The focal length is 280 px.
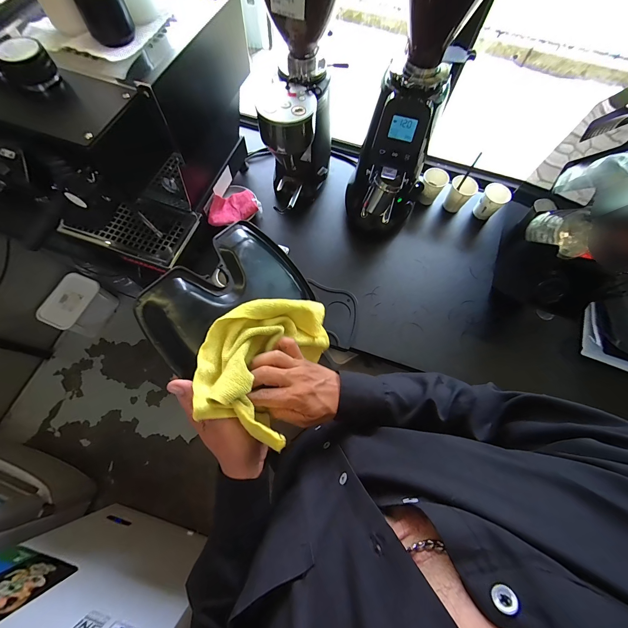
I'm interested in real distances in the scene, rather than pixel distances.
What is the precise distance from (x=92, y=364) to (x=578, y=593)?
1.973 meters

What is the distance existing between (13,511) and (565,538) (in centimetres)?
155.5

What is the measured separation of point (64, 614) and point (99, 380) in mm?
1099

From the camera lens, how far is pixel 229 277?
1.260 ft

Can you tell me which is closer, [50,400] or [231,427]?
[231,427]

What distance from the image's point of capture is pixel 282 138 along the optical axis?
23.55 inches

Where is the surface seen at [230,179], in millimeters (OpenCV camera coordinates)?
(-234, -377, 791)

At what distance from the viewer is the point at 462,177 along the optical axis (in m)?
0.780

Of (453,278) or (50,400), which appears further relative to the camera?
(50,400)

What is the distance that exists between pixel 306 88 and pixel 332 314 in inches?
19.05

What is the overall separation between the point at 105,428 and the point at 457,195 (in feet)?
6.094

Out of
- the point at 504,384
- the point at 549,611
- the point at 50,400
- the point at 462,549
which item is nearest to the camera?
the point at 549,611

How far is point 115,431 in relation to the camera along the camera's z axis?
1.451 metres

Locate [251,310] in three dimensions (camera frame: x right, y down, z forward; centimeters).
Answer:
(-8.1, -0.4, 36.5)

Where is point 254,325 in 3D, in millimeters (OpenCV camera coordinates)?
(-80, 15, 382)

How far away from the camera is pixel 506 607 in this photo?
146mm

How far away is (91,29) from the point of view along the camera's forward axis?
462mm

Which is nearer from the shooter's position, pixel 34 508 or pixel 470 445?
pixel 470 445

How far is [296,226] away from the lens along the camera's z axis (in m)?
0.844

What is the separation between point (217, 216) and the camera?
75.7 centimetres

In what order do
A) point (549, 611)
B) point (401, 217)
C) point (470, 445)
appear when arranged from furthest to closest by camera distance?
point (401, 217), point (470, 445), point (549, 611)

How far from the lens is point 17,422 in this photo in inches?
57.40

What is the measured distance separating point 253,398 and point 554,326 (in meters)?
0.771
